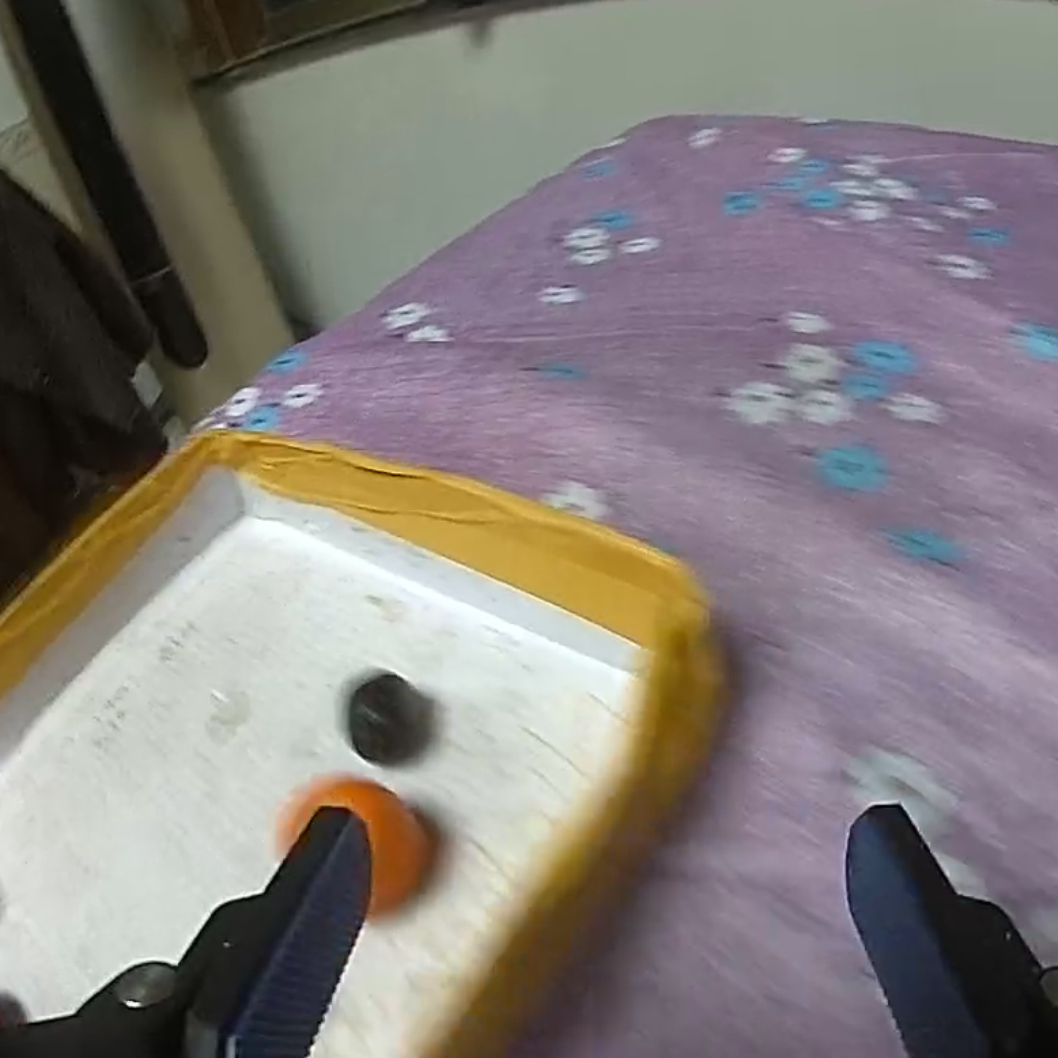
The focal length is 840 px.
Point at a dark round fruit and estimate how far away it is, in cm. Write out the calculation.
Position in the image: (384, 714)
Endpoints: (390, 673), (390, 764)
Span in the image = 764 - 673 = 91 px
Physical span: about 2.4 cm
Depth = focal length * physical span / span in the image = 840 * 2.4 / 91 = 22.2 cm
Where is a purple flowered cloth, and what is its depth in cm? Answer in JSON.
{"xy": [1019, 449], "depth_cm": 25.3}
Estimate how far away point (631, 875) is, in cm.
18.3
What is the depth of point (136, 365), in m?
0.882
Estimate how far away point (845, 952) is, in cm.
16.2
